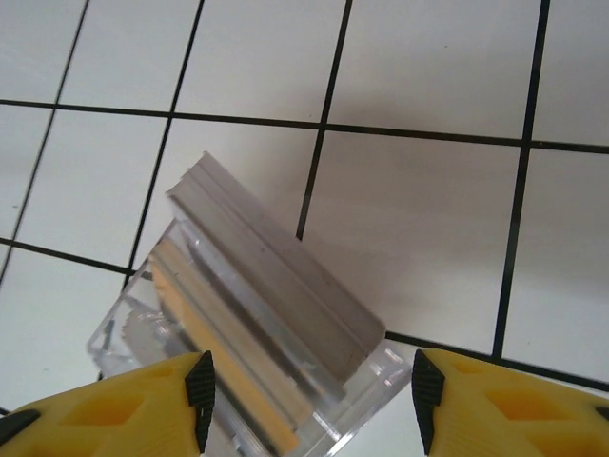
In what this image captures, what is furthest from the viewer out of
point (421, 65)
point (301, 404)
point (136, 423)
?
point (421, 65)

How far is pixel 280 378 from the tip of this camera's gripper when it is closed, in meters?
0.038

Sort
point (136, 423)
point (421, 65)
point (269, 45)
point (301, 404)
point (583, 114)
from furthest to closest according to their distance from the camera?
point (269, 45) → point (421, 65) → point (583, 114) → point (301, 404) → point (136, 423)

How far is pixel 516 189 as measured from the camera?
0.565 feet

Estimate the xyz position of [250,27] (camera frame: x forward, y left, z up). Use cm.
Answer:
(23.0, 3.3, 12.6)

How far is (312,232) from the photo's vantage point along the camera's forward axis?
0.642ft

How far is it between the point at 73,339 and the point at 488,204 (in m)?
0.243

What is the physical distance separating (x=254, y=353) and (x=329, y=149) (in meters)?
0.116

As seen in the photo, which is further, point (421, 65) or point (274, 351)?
point (421, 65)

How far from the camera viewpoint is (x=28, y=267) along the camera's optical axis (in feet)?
0.803

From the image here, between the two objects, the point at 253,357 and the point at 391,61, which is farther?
the point at 391,61

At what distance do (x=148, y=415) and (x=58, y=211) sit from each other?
23.4cm

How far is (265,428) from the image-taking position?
0.427 ft

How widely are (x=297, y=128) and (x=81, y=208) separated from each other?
150 millimetres

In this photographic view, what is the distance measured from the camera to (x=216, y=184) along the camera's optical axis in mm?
129

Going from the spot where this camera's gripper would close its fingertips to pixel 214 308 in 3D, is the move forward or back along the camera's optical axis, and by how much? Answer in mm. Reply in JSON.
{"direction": "forward", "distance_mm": 42}

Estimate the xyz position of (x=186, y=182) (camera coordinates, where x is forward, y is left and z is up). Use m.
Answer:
(0.130, 0.041, 0.017)

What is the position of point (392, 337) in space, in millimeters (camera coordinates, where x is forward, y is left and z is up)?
(176, -41, -49)

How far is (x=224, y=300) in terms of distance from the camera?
13.5 cm

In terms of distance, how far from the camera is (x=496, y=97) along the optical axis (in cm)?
18.2

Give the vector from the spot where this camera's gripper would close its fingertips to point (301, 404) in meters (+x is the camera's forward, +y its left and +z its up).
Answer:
(0.032, 0.003, -0.023)

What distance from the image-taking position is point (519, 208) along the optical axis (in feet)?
0.559

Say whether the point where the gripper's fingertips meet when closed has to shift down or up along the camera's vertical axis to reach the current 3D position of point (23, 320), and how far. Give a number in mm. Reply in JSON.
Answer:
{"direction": "down", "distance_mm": 22}

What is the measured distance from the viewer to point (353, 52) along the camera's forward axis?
0.207 metres

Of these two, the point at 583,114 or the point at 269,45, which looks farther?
the point at 269,45

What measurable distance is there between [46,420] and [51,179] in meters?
0.241

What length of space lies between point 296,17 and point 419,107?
95 mm
